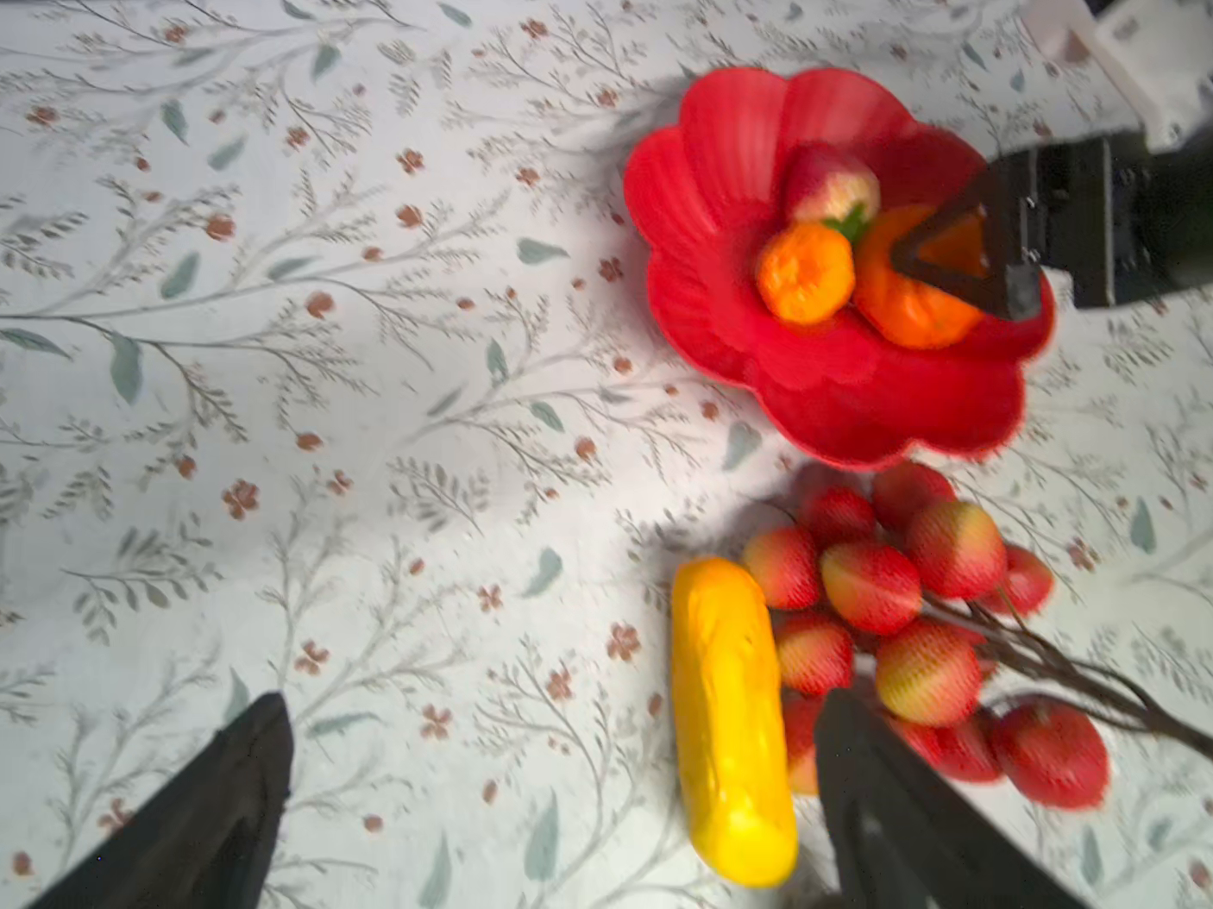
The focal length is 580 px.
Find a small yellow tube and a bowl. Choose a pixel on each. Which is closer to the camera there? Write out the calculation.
Small yellow tube: pixel (726, 677), depth ≈ 24.4 cm
Bowl: pixel (858, 400), depth ≈ 34.4 cm
Depths: 24.4 < 34.4
Closer: small yellow tube
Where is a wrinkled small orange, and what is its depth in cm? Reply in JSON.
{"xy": [807, 264], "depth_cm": 32.5}
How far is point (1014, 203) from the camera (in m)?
0.242
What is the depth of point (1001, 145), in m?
0.451
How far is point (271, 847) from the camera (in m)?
0.088
